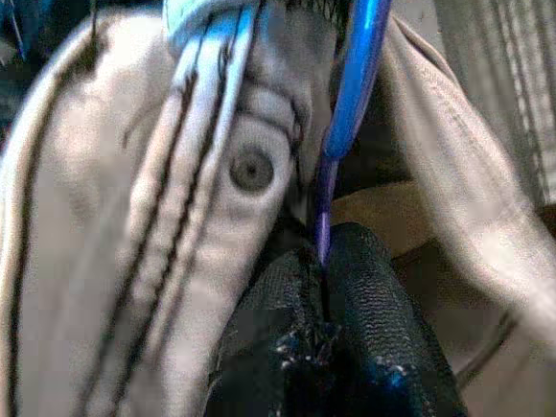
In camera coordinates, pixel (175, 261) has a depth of 8 cm.
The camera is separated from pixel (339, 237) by 8 cm.
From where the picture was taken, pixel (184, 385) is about 8 cm away.
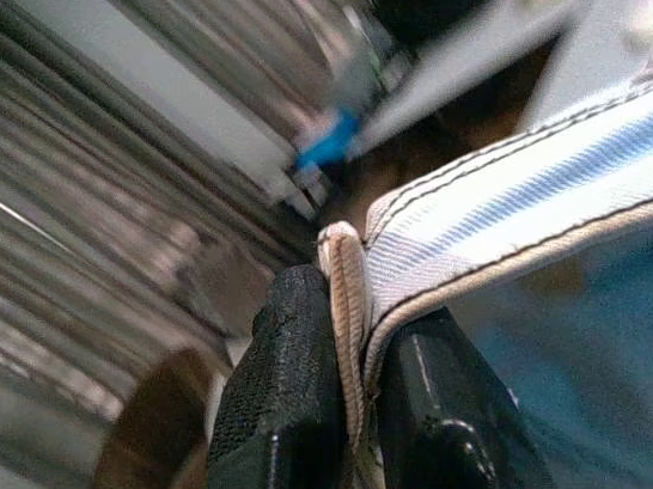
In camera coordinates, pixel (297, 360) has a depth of 6 cm.
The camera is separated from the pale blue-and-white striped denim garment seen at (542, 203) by 8 cm.
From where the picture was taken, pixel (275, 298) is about 8 cm away.
